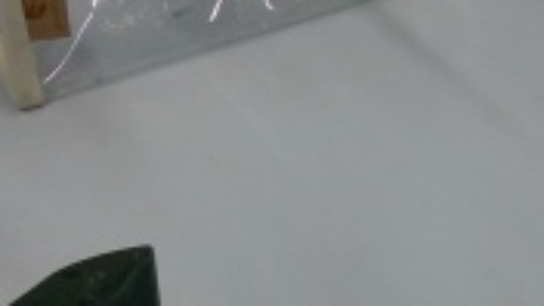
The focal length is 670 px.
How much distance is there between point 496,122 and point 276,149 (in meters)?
0.10

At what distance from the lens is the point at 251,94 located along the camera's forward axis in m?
0.33

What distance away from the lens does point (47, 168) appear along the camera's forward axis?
29.6 cm

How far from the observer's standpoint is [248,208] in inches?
10.86

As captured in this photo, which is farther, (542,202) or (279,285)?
(542,202)

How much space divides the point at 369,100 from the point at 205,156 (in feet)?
0.27

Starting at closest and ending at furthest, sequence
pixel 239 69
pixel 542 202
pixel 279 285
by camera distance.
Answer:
pixel 279 285
pixel 542 202
pixel 239 69

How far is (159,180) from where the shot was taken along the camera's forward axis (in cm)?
28.9

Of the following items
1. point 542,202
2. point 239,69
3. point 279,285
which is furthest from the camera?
point 239,69

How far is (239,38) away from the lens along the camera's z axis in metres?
0.36

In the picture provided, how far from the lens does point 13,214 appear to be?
27.8 centimetres

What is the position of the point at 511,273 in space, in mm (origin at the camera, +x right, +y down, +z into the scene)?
(92, 46, 245)

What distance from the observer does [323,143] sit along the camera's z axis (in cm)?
30.1

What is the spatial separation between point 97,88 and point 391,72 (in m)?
0.14

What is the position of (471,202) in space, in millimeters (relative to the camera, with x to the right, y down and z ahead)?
(83, 20, 273)

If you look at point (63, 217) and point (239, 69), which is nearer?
point (63, 217)

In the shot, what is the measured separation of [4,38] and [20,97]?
0.97 inches

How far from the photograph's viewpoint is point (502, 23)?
367mm

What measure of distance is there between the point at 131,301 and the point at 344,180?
0.21 metres

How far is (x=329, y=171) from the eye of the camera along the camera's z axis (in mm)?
289

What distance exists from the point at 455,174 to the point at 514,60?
0.10m

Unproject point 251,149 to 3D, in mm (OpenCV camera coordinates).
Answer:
(-7, -1, 300)
